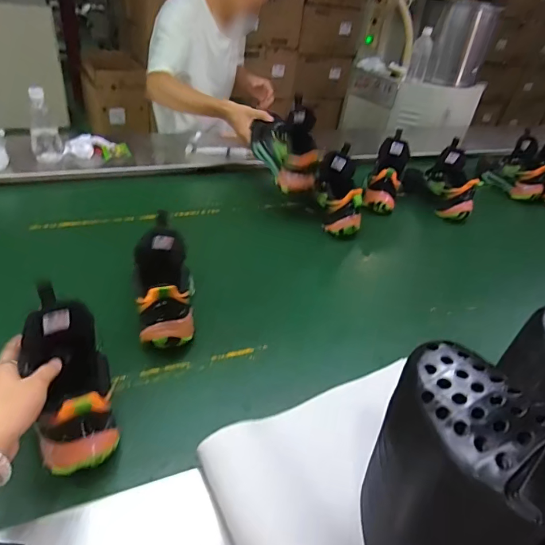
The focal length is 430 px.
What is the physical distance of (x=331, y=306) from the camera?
0.77 meters

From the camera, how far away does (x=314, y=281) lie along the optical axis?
0.83 m

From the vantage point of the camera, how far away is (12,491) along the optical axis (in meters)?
0.46

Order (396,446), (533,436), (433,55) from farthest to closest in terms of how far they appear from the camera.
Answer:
(433,55), (396,446), (533,436)

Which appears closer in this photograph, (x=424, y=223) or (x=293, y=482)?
(x=293, y=482)

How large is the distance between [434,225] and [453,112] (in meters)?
0.80

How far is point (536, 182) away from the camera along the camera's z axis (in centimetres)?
117.6

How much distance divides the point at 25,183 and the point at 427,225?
96.6 centimetres

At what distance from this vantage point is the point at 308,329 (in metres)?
0.72

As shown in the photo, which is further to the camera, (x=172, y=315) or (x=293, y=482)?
(x=172, y=315)

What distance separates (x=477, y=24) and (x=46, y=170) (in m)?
1.48

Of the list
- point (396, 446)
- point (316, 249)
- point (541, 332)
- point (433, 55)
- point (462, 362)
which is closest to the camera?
point (462, 362)

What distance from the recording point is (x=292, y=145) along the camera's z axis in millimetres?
923

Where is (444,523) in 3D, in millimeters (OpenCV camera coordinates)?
(130, 190, 325)

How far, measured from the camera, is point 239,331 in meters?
0.70

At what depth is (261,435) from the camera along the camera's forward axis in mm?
474

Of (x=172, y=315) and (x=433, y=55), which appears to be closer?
(x=172, y=315)

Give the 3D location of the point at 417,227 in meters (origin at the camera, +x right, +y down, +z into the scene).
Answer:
(0.362, -0.112, 1.070)

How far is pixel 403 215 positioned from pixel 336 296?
0.41 m

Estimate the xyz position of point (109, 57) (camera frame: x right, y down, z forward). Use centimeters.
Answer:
(-93.3, -123.3, 246.4)

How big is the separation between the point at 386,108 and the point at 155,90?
91.6cm

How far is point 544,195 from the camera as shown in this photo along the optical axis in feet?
4.01

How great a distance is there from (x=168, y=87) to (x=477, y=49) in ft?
3.76
